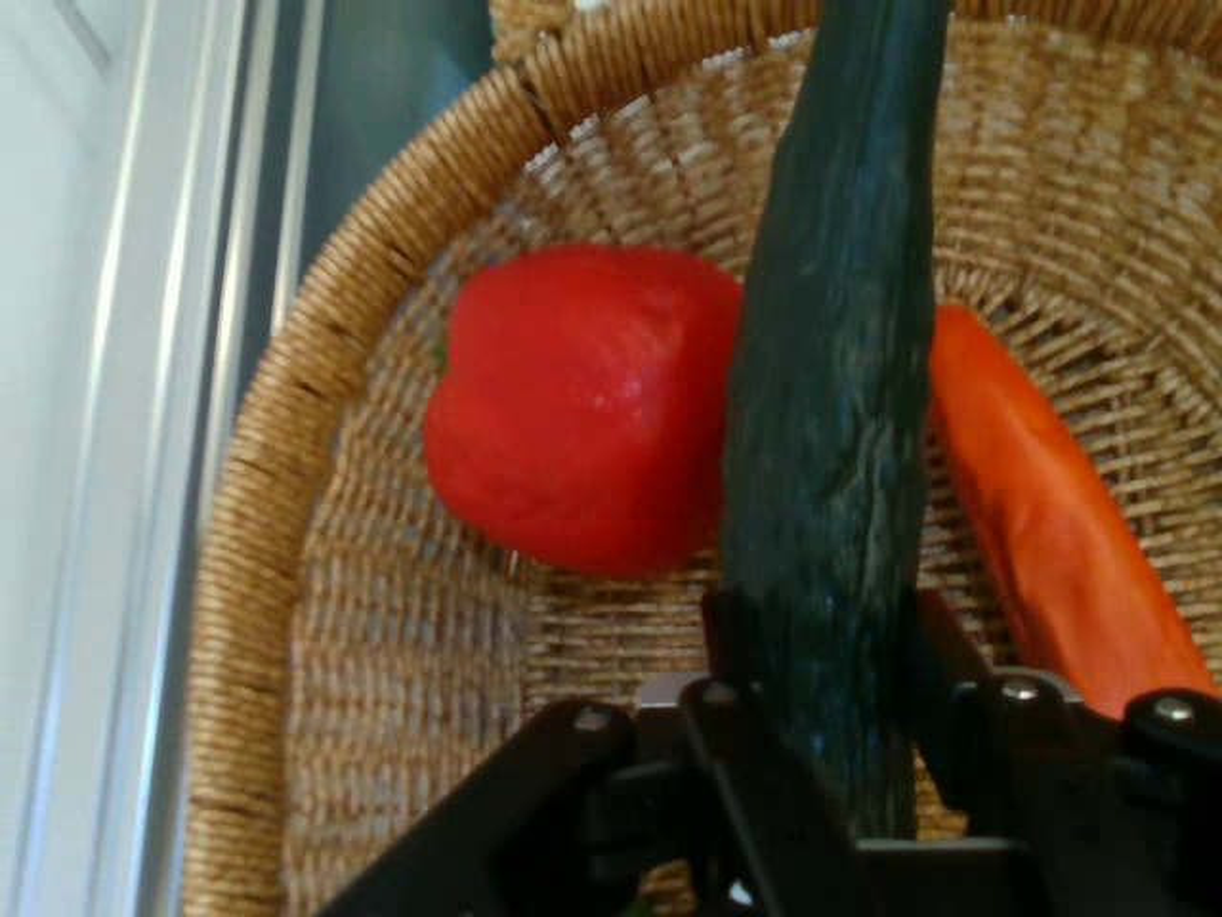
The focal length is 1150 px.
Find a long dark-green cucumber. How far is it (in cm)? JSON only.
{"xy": [842, 381], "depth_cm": 16.3}
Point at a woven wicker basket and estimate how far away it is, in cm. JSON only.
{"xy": [289, 575], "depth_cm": 25.8}
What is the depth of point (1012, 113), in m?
0.25
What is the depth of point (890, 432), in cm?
16.4
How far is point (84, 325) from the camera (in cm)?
39.6
